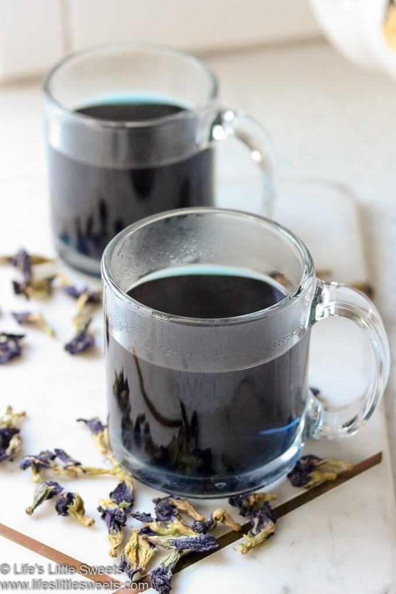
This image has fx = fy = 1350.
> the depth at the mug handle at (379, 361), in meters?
0.530 meters
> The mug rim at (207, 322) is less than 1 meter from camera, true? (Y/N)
Y
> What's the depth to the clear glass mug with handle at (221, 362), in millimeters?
502 millimeters
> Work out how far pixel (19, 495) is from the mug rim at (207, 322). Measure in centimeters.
11.2 centimeters
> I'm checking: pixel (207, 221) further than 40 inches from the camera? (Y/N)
N
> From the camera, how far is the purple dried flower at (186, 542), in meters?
0.512 meters
